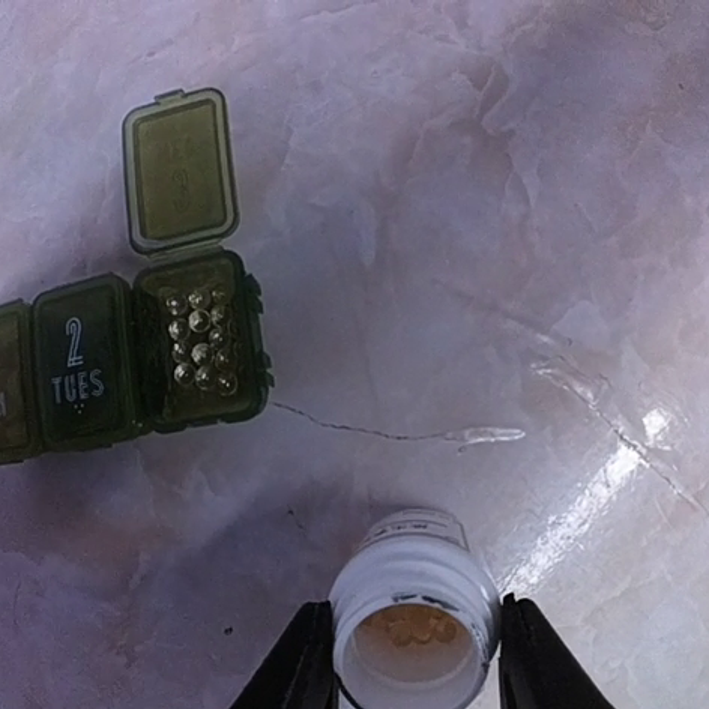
Is the dark green pill organiser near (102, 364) right of the gripper or left of it? Left, I think.
Along the gripper's pointing direction, would the dark green pill organiser lie beyond a 1.9 cm advance? yes
Sideways adjustment for the white round plastic pill bottle? (in cm) Best guess: 0.1 cm right.
